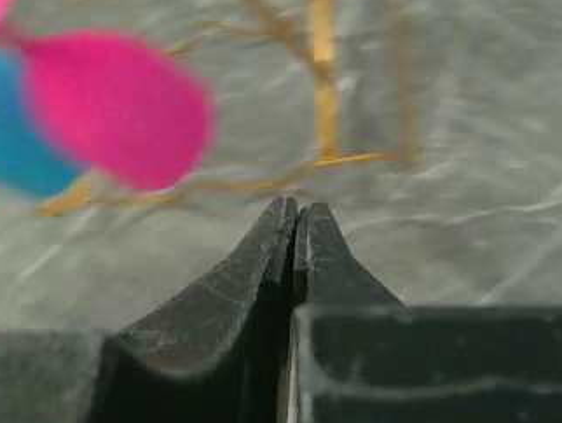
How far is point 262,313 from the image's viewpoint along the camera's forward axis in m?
0.09

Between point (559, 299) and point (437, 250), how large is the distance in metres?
0.10

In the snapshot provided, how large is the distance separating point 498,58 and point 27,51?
14.39 inches

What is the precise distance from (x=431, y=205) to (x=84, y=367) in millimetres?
519

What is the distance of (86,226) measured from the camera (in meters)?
0.66

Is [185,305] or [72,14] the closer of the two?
[185,305]

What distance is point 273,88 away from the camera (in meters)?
0.61

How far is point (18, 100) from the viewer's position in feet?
1.31

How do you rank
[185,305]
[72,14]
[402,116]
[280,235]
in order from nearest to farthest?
[185,305] → [280,235] → [402,116] → [72,14]

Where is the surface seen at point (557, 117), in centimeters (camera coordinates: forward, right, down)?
(51.3, 21.4, -7.2)

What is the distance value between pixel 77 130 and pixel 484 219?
307 millimetres

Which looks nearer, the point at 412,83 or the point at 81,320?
the point at 412,83

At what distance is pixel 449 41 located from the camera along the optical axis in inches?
21.97

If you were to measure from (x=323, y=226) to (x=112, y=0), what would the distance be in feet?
2.12

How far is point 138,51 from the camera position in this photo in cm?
37.4

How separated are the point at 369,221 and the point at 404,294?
0.210 feet

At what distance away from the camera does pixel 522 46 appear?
0.53 meters

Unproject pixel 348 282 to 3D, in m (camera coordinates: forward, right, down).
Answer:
(0.098, 0.010, 0.010)

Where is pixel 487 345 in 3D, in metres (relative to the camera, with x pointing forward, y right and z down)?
(0.034, 0.010, 0.007)

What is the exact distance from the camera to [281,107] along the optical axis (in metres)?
0.60

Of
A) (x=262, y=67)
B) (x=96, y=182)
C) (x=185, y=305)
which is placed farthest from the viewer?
(x=96, y=182)

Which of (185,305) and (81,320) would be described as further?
(81,320)

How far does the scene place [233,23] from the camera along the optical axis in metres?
0.64
